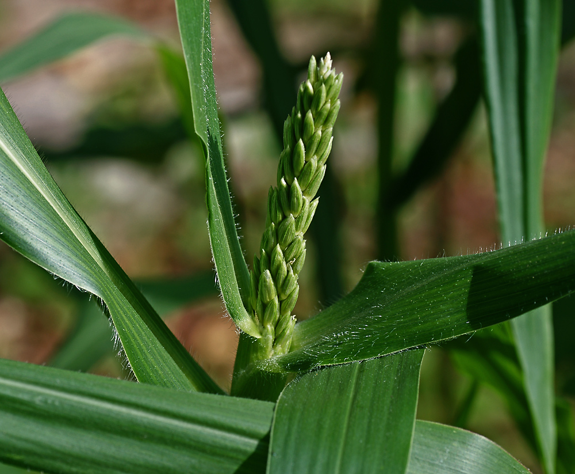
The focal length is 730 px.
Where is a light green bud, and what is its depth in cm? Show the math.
Pixel: (253, 290)
Edges: (253, 310), (254, 272)
Size in the image = √((254 − 253)² + (310 − 272)²) = 38 px
Physical size ≈ 1.1 cm
Distance = focal length × physical size / size in the image = 730 × 1.1 / 38 = 21.1 cm
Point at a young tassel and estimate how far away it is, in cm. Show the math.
Pixel: (294, 207)
Edges: (262, 357), (329, 53)
Size in the image = √((329 − 262)² + (357 − 53)²) = 311 px
Physical size ≈ 8.7 cm
Distance = focal length × physical size / size in the image = 730 × 8.7 / 311 = 20.4 cm
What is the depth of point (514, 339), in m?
0.275
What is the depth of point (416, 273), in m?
0.208
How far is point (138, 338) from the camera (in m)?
0.202
